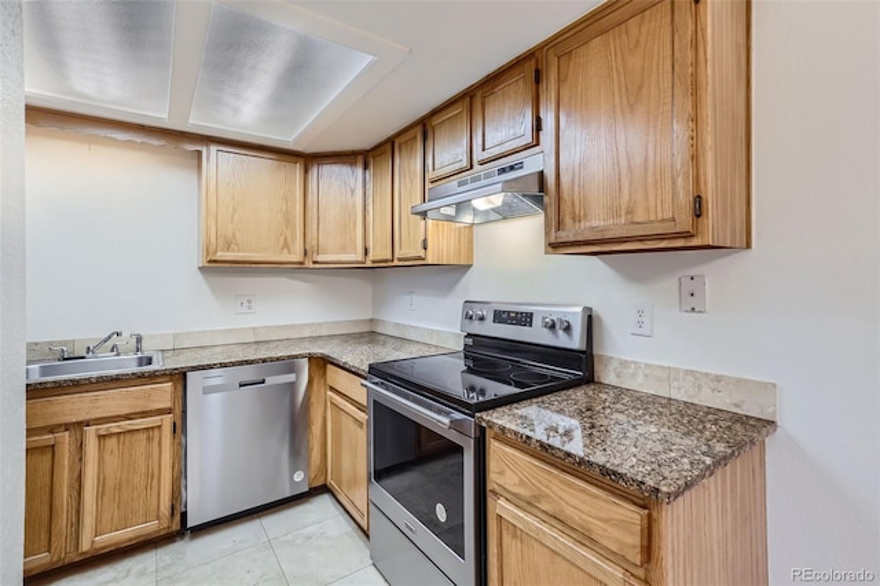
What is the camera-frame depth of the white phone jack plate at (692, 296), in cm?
131.3
